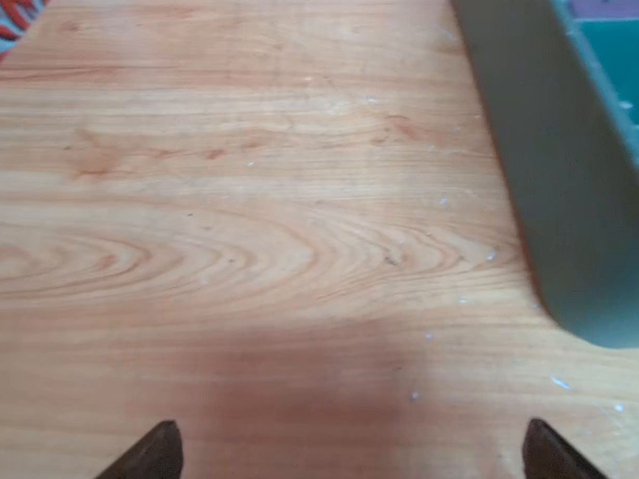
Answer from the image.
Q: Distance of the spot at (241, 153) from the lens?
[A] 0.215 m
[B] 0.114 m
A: A
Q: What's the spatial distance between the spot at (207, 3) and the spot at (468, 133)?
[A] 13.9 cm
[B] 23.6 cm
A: B
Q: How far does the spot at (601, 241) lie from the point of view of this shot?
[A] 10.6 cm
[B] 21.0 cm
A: A
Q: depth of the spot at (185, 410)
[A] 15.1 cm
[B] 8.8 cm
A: A
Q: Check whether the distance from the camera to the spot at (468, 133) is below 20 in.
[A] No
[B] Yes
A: B
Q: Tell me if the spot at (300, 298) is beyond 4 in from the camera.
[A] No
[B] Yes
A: B
